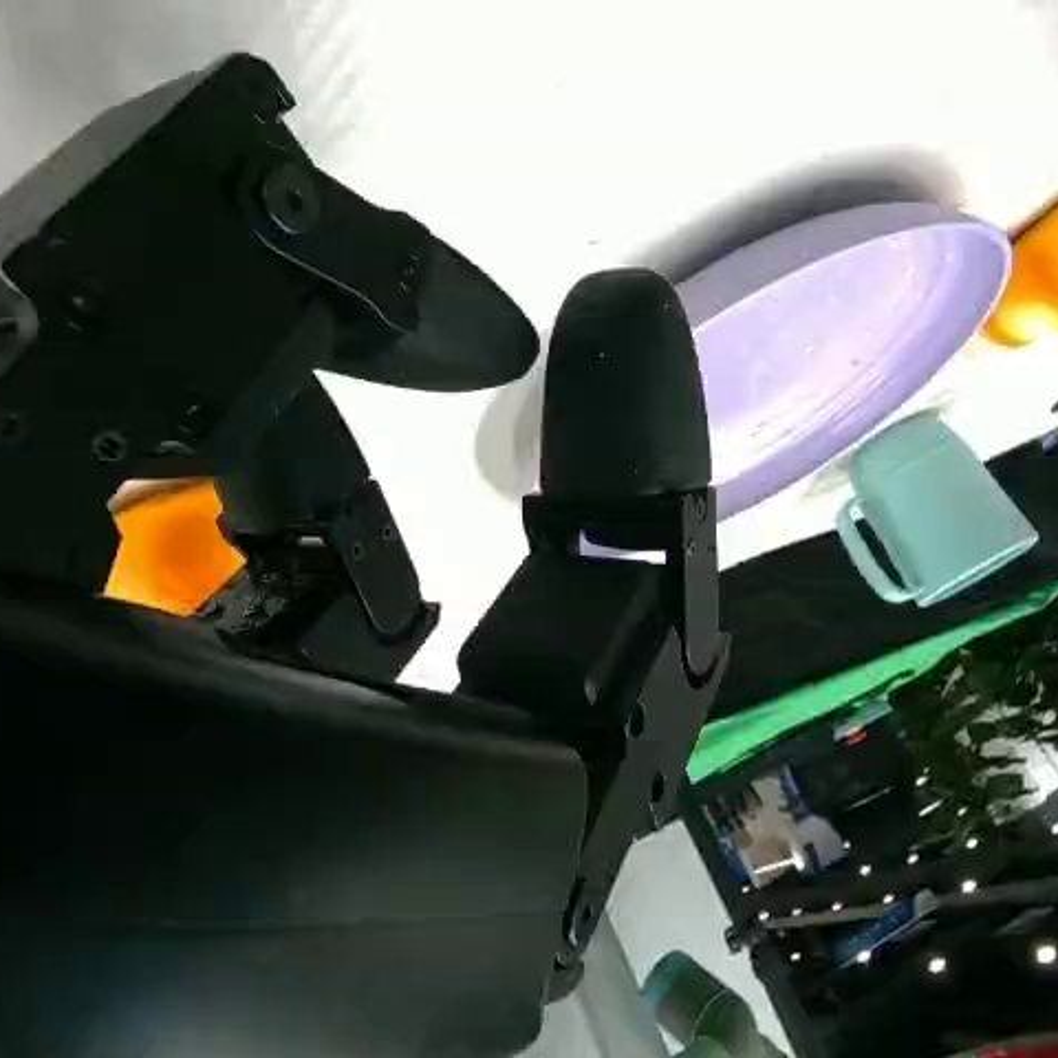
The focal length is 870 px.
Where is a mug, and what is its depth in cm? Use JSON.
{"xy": [933, 514], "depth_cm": 48.3}
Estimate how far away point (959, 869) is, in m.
4.258
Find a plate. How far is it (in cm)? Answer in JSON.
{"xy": [845, 340], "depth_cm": 35.0}
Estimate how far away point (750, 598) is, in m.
0.954
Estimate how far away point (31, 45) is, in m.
0.124
